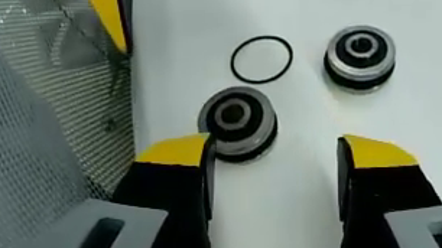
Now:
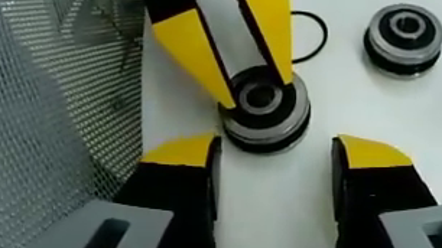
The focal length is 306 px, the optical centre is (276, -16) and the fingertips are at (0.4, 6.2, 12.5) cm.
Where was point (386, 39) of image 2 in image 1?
[342, 60]
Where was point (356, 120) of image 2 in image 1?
[319, 131]
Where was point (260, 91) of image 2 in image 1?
[232, 109]
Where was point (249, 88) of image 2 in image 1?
[222, 107]
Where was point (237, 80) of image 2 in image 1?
[213, 100]
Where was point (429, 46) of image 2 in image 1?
[381, 64]
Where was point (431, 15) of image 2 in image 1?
[384, 34]
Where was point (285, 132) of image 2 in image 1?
[254, 144]
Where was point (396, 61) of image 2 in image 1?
[352, 78]
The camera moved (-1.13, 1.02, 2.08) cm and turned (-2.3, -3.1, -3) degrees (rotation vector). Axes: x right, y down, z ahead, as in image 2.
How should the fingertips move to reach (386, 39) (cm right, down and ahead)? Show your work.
Match in image 1: (342, 60)
Lens distortion: too large to triangulate
Depth: about 14.8 cm
Right of the camera: about 5.6 cm
Down from the camera: about 2.8 cm
Offset = (right, down, depth) - fingertips = (5.6, 2.8, 14.8) - (0.4, 6.2, 12.5) = (5.2, -3.4, 2.3) cm
If I closed now, would that point be between the fingertips? no
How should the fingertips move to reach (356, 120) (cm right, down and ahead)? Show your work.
Match in image 1: (319, 131)
Lens distortion: too large to triangulate
Depth: about 13.3 cm
Right of the camera: about 3.8 cm
Down from the camera: about 6.5 cm
Offset = (right, down, depth) - fingertips = (3.8, 6.5, 13.3) - (0.4, 6.2, 12.5) = (3.4, 0.3, 0.8) cm
If I closed now, would that point be between the fingertips? maybe
